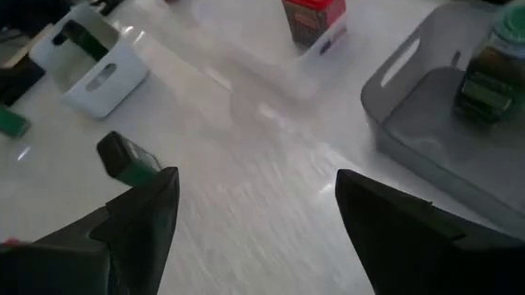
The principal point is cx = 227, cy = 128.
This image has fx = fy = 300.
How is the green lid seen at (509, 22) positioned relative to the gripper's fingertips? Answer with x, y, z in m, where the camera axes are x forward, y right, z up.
0.096, 0.180, 0.091

